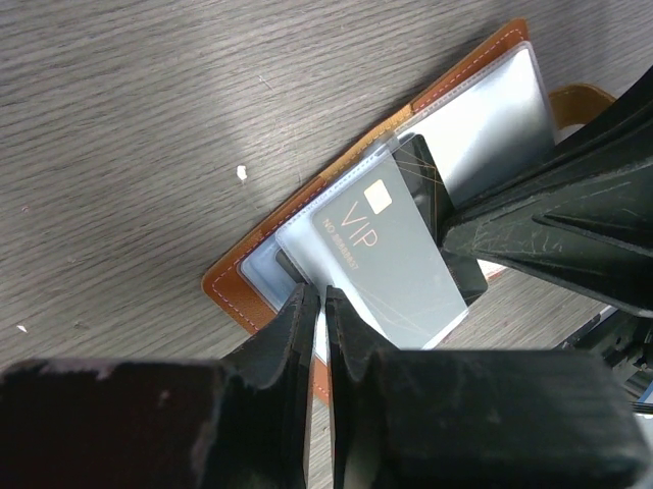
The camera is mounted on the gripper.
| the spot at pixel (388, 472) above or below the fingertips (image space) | below |
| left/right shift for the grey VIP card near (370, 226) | right: 20 mm |
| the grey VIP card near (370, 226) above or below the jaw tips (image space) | above |
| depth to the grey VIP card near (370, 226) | 153 mm |
